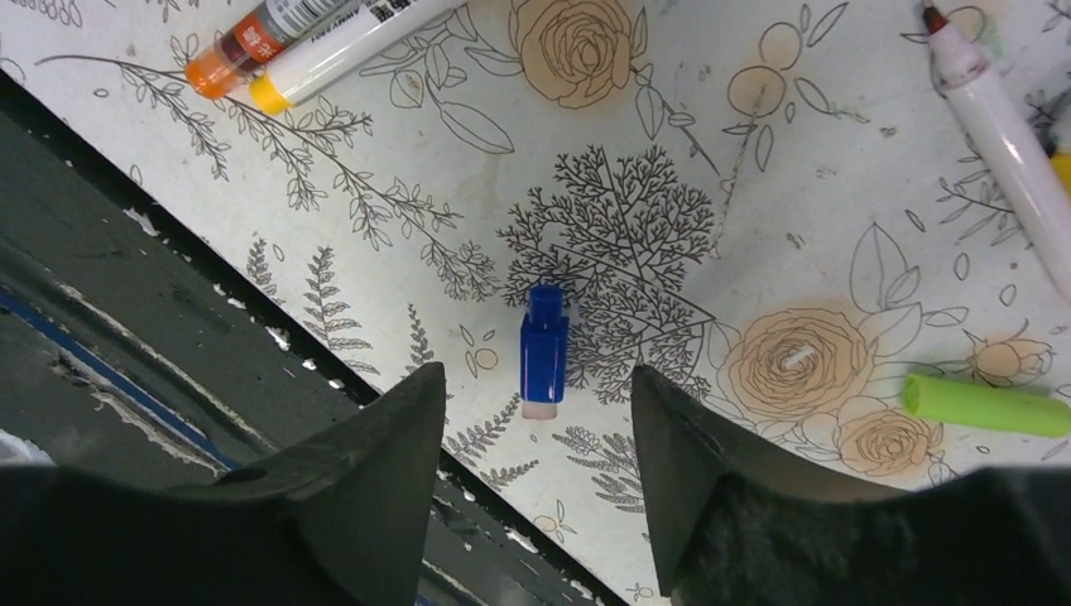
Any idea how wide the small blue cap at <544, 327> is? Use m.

The breadth of the small blue cap at <544, 327> is about 0.013 metres.

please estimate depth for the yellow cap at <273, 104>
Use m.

As far as I can tell, the yellow cap at <273, 104> is 0.128 metres from the camera.

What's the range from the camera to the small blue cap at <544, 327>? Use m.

The distance between the lens and the small blue cap at <544, 327> is 0.152 metres.

